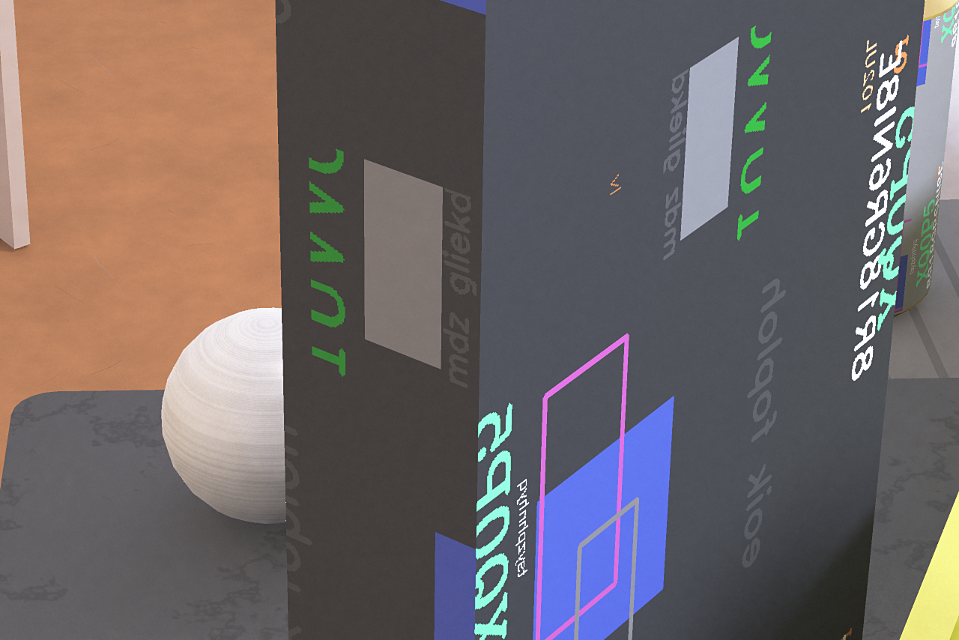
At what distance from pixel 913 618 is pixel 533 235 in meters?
0.195

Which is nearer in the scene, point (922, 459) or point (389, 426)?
point (389, 426)

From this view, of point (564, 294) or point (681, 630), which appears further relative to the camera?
point (681, 630)

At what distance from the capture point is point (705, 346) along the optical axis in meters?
0.731

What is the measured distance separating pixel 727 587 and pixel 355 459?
0.145m

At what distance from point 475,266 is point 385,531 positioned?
8.1cm

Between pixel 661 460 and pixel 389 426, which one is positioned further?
pixel 661 460

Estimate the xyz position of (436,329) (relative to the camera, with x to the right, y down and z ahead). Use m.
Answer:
(-0.009, 0.002, 0.648)

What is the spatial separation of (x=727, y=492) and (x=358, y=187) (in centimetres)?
16.7

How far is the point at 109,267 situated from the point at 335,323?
1675 millimetres

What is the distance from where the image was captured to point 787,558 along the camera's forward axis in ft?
2.664

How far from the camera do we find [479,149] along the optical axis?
0.620m

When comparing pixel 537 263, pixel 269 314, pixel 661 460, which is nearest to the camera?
pixel 537 263

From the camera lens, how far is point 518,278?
0.647 meters

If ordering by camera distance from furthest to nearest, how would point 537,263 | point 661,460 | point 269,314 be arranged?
point 269,314 → point 661,460 → point 537,263

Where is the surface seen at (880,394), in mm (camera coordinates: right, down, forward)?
(110, 20, 829)

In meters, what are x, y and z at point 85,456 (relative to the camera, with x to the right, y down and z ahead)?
(-0.127, 0.044, 0.980)

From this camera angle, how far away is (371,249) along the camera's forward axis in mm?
650

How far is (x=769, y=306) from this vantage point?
754mm

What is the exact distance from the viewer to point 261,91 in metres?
2.586

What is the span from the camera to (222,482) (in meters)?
0.917

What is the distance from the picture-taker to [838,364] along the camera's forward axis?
0.800 metres

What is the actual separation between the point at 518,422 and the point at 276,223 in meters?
1.729
